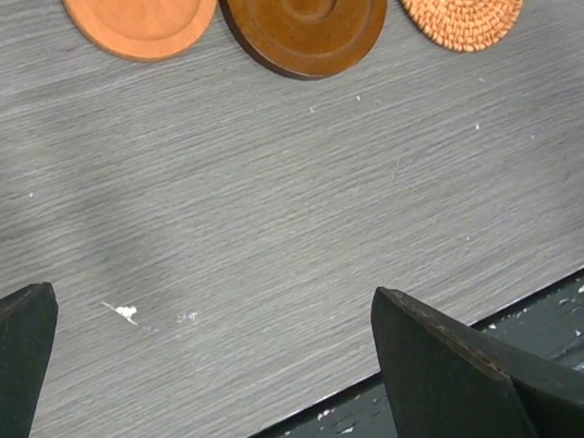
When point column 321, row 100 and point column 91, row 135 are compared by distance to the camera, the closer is point column 91, row 135.
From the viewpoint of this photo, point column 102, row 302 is 293 mm away.
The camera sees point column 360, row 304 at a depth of 361 mm.
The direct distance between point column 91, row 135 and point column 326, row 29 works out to 157 mm.
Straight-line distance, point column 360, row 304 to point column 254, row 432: 105 mm.
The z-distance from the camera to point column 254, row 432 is 330 mm.
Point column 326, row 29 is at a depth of 342 mm.
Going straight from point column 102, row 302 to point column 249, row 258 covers 90 mm.
